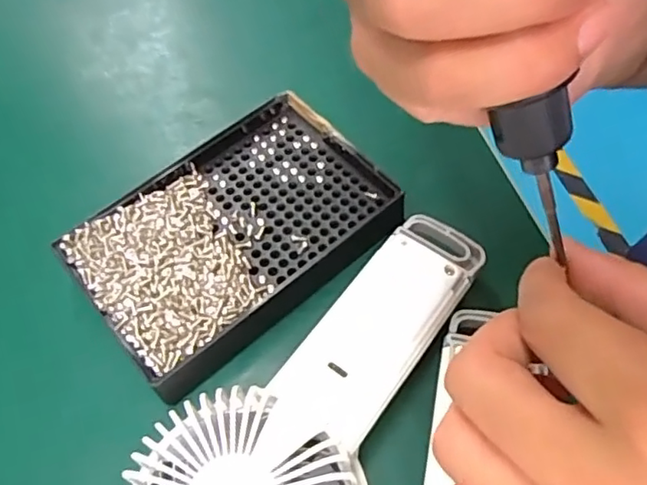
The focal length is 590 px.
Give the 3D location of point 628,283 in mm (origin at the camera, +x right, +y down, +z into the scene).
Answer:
(92, 12, 180)

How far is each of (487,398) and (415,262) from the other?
0.091 metres

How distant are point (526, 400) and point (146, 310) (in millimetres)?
156

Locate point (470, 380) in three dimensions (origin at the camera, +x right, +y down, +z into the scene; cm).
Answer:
(4.1, 3.8, 16.6)

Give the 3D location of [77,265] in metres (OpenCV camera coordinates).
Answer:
(-0.107, 0.010, 0.259)

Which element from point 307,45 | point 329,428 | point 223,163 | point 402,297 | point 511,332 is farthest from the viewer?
point 307,45

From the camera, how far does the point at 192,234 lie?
27.0 cm

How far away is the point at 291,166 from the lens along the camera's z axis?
293 mm

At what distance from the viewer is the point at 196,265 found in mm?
259

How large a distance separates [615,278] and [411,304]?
0.257 ft

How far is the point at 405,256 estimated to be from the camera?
0.810 ft

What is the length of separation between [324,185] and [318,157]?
1.7 centimetres

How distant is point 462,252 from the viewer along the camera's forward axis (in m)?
0.258

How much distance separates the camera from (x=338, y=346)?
228 mm

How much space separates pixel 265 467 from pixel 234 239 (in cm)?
10.9

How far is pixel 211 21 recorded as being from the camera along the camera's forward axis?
0.371m

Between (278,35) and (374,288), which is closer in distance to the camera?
(374,288)

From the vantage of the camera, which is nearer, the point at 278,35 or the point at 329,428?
the point at 329,428

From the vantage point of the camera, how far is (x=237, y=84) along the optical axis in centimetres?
34.1

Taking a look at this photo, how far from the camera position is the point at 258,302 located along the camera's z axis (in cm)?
25.3

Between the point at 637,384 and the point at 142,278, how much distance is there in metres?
0.192

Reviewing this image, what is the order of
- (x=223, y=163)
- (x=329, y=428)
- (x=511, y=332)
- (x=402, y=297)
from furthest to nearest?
1. (x=223, y=163)
2. (x=402, y=297)
3. (x=329, y=428)
4. (x=511, y=332)

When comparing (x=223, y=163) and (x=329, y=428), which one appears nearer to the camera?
(x=329, y=428)
